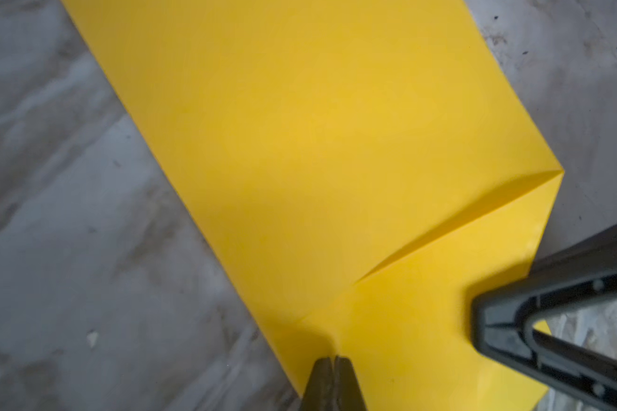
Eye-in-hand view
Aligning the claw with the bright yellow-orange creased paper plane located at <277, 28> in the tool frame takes 0.016 meters left and 0.088 meters up.
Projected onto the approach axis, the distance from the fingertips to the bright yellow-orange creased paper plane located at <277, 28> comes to 0.046 meters.
